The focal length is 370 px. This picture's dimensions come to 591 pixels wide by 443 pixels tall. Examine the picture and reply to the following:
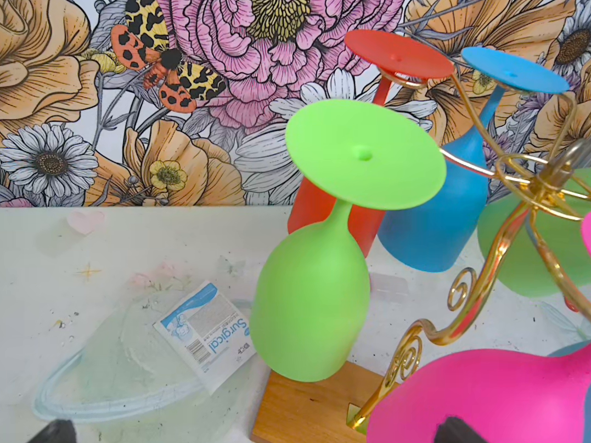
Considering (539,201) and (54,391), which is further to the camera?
(54,391)

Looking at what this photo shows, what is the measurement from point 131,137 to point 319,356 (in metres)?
0.434

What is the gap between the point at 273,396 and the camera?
1.325 ft

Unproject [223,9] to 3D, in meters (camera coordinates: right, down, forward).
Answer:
(-0.093, -0.249, 0.464)

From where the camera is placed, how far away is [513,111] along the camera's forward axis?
72.2 cm

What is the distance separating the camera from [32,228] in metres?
0.500

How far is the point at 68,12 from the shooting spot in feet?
1.356

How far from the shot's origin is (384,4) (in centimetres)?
52.4

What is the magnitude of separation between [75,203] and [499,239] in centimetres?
58.5

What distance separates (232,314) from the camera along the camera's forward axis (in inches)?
18.77

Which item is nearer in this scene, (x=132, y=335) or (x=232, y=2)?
(x=132, y=335)

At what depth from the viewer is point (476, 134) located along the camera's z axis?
0.331 m

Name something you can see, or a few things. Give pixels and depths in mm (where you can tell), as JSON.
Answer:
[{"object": "pink glass", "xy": [484, 427]}, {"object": "surgical packet", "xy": [206, 336], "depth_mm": 448}, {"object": "clear plastic dish", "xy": [143, 398]}]

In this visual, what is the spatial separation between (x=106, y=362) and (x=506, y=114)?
75.4 cm

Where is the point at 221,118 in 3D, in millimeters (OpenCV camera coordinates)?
(-114, -146, 555)

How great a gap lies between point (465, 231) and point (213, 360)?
30.1cm

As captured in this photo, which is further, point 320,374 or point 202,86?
point 202,86

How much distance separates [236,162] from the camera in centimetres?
61.2
